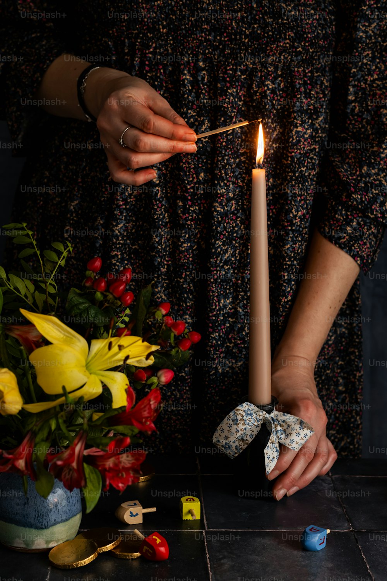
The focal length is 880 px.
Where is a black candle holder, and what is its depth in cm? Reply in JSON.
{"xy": [254, 464], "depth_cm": 79.2}
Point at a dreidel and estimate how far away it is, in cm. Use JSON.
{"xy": [132, 512], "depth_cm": 74.4}
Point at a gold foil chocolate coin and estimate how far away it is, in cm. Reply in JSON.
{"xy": [74, 553], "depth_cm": 69.7}
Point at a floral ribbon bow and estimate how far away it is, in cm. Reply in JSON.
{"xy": [251, 427], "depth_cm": 77.8}
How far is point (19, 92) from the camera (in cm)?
95.8
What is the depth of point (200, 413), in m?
0.97
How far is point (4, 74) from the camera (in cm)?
97.2
